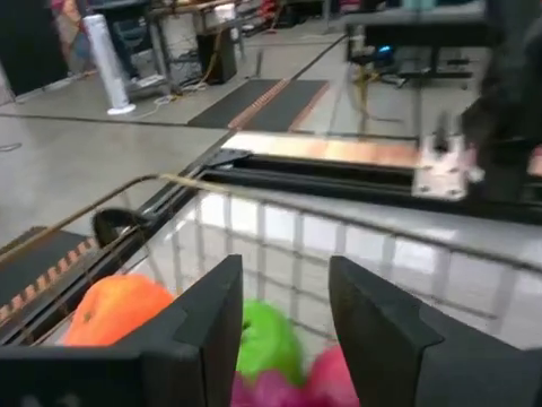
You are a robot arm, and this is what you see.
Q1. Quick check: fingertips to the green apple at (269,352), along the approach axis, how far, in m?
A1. about 0.063 m

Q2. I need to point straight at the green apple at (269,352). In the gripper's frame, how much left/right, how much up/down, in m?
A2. 0.002 m to the left, 0.086 m down

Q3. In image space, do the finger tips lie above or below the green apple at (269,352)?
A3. above

